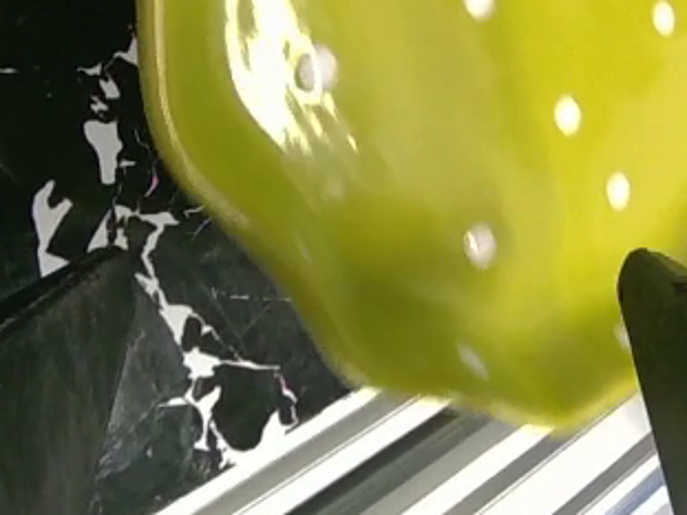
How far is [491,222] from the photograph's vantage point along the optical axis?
158 millimetres

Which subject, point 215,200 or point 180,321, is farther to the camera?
point 180,321

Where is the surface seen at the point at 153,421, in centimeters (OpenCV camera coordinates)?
(-4.4, 3.8, 21.1)

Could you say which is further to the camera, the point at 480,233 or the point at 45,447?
the point at 480,233

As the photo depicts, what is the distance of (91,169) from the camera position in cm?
19.0

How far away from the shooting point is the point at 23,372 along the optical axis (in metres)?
0.108

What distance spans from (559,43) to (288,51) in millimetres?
63

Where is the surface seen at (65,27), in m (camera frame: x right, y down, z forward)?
(-0.059, -0.049, 0.181)

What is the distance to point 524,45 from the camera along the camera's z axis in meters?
0.157

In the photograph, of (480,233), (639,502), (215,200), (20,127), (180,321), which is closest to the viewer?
(215,200)

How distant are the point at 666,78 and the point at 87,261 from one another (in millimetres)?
129

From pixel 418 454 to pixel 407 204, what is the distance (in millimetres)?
132

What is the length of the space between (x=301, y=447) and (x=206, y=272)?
0.189 feet

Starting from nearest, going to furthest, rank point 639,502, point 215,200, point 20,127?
point 215,200
point 20,127
point 639,502

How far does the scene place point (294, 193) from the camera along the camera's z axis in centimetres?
13.0

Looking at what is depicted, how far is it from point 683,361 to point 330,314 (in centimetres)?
5.1

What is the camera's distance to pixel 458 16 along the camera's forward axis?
14.6cm

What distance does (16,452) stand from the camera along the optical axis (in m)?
0.107

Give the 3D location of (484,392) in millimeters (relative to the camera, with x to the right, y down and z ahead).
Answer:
(24, 23, 148)

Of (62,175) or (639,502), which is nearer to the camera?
(62,175)

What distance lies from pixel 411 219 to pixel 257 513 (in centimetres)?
11.7

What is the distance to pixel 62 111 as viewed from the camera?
184mm

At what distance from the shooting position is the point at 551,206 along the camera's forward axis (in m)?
0.168
